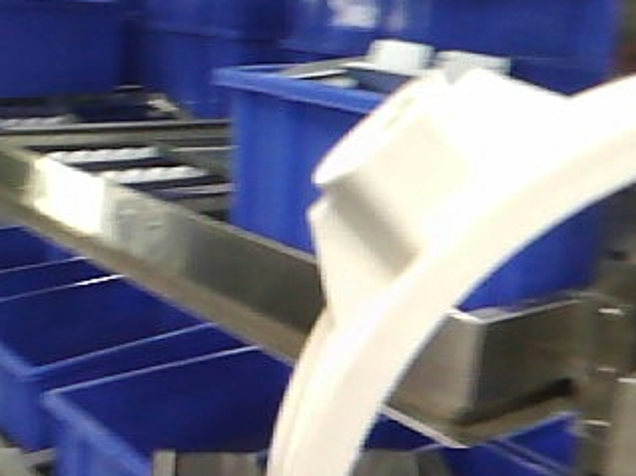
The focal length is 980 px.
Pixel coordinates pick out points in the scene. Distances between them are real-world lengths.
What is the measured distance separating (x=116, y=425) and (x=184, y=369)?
0.481 ft

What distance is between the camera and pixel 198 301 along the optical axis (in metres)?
0.87

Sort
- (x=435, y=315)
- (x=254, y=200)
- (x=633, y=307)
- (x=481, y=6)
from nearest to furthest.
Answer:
(x=435, y=315)
(x=633, y=307)
(x=254, y=200)
(x=481, y=6)

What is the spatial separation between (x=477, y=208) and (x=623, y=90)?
0.062 feet

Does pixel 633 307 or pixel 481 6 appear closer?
pixel 633 307

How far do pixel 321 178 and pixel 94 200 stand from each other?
877 millimetres

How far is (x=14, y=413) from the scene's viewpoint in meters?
1.65

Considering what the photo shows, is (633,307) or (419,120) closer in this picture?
(419,120)

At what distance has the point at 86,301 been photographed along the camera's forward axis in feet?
6.58

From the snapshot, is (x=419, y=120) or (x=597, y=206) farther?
(x=597, y=206)

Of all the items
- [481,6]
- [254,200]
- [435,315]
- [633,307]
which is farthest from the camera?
[481,6]

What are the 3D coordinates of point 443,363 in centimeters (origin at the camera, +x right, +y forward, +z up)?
(9.7, 77.7, -9.8)

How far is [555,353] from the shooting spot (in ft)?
2.66

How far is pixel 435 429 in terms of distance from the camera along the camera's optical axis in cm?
79.7

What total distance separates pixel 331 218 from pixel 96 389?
150.3 centimetres

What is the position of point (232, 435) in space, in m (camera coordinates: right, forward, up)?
(-0.152, 1.730, -0.346)

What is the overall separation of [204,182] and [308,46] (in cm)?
59.1

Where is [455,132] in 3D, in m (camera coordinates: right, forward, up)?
(0.014, 0.099, 0.010)

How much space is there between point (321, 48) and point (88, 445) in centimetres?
68.9

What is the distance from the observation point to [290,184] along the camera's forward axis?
931 millimetres

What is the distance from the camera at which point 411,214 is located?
0.308ft

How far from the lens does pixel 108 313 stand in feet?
6.69

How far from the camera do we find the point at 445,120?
0.10 meters
